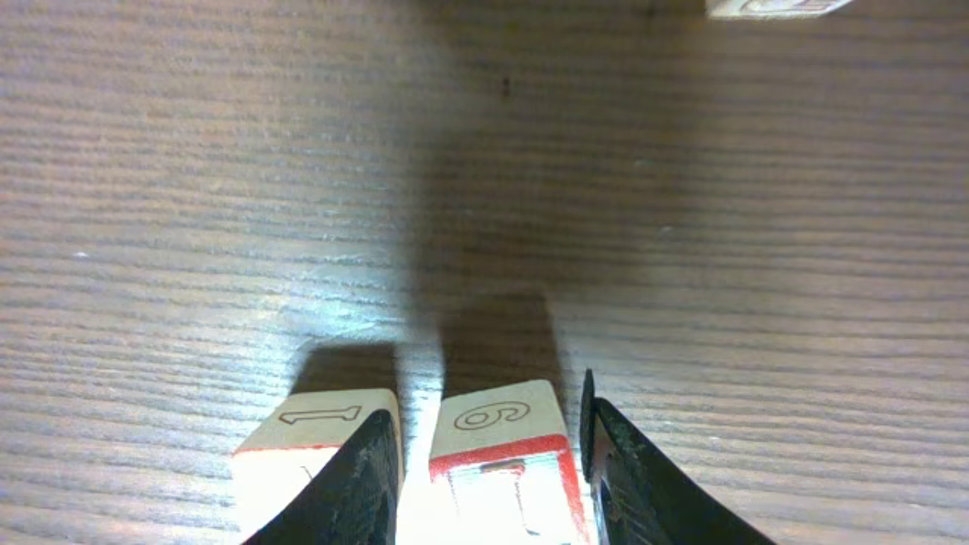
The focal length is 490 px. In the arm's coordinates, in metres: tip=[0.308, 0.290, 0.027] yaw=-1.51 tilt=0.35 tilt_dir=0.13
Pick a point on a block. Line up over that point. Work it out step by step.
Block: at (297, 438)
Spot straight below the gripper: (478, 450)
Error right in the image ≈ -0.039 m
Error up in the image ≈ -0.003 m
Image right, in the arm's axes = (cos(yaw), sin(yaw)) = (cos(-1.51), sin(-1.51)) = (0.061, -0.998)
Image up, in the arm's axes = (-sin(yaw), cos(yaw)) = (0.998, 0.061)
Move = error right × image right + error up × image up = -0.039 × (0.061, -0.998) + (-0.003) × (0.998, 0.061) = (-0.005, 0.039) m
New position = tip + move = (0.308, 0.290) + (-0.005, 0.039) = (0.303, 0.329) m
Length of the move = √((-0.005)² + 0.039²) = 0.039 m
Lined up to begin with (within 0.02 m)? 0.039 ≥ 0.02, so no
